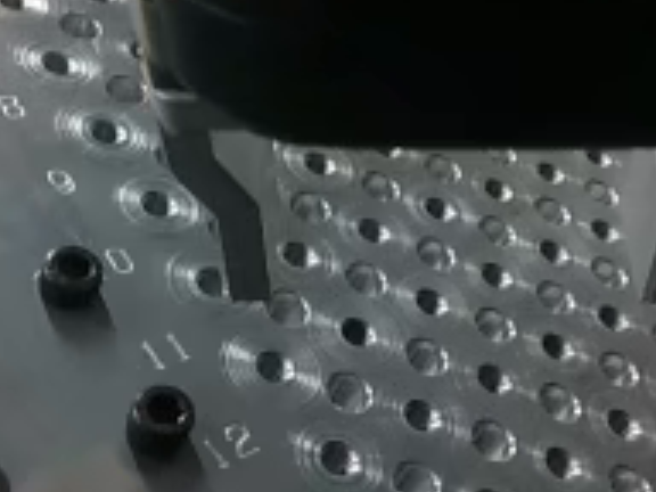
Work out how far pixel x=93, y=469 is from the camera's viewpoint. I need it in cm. about 15.7cm
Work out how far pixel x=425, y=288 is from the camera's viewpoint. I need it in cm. about 20.8cm
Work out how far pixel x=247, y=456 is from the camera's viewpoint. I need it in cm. about 16.8cm
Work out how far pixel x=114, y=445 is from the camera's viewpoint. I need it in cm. about 16.1cm
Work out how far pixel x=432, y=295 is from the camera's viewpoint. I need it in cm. about 20.8cm
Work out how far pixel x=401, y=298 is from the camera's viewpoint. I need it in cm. about 20.4cm
